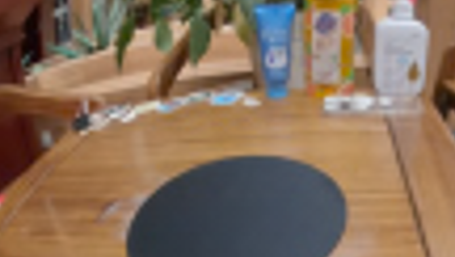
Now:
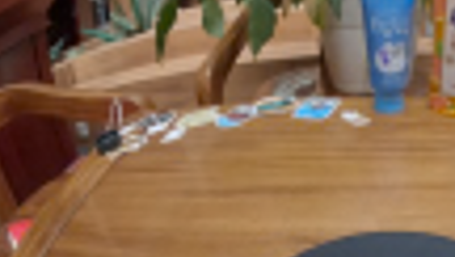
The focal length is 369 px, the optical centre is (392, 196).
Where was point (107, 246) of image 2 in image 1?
[79, 177]
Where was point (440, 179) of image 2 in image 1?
[293, 131]
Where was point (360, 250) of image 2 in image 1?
[228, 165]
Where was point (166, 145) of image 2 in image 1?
[122, 123]
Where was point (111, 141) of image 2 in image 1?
[82, 123]
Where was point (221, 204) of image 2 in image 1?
[153, 150]
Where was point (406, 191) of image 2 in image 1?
[268, 138]
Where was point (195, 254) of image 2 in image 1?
[134, 174]
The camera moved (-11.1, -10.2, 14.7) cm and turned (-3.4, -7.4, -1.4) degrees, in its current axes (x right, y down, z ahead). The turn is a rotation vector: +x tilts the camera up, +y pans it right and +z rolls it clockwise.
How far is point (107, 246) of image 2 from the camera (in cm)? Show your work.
In image 1: (79, 177)
Lens distortion: too large to triangulate
Estimated depth ~ 25.2 cm
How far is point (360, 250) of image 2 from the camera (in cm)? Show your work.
In image 1: (228, 165)
Lens distortion: too large to triangulate
Estimated depth ~ 25.9 cm
